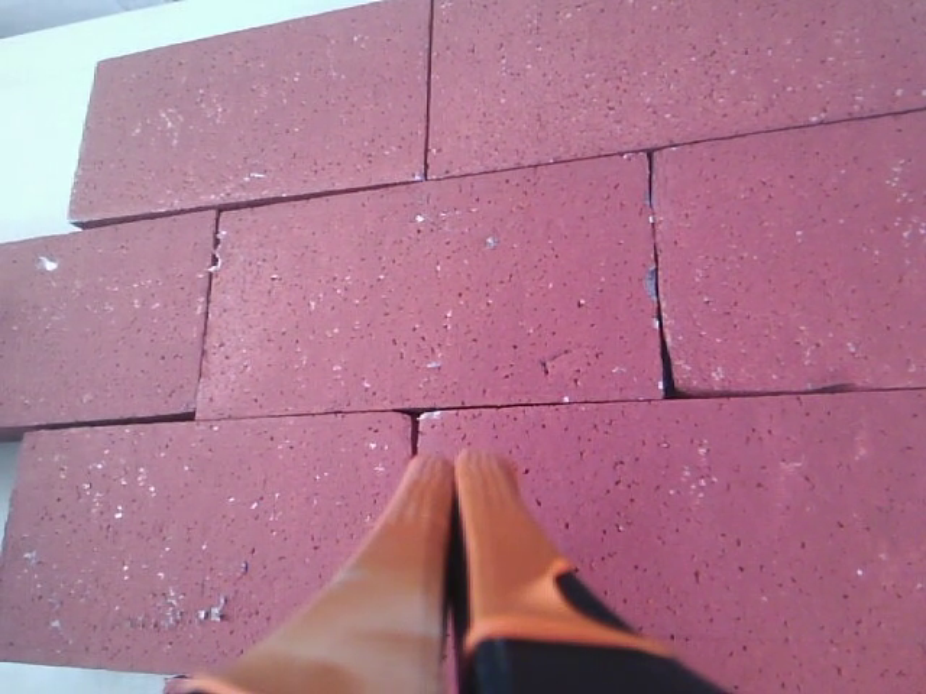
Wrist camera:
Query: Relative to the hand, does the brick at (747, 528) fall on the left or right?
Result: right
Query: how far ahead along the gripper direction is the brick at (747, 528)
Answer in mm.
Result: 131
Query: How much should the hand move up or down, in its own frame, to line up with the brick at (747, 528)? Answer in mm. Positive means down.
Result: 104
